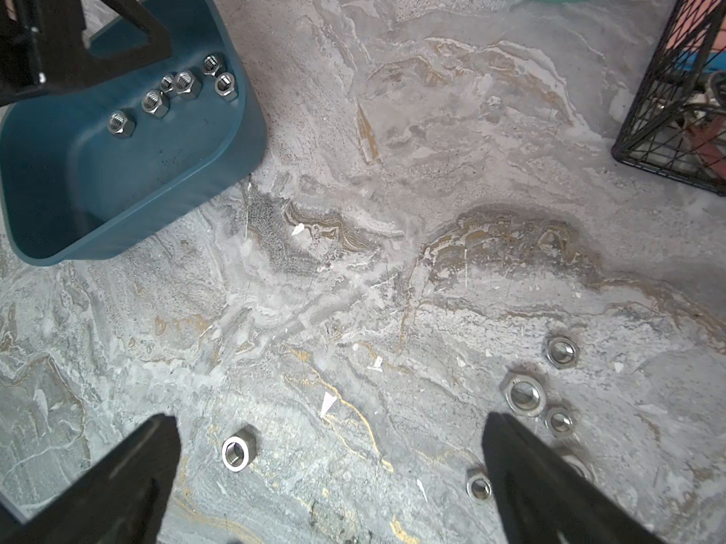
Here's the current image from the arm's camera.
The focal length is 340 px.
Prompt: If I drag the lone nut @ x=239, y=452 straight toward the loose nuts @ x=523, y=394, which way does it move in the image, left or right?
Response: right

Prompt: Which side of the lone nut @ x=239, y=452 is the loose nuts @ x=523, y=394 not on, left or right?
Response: left

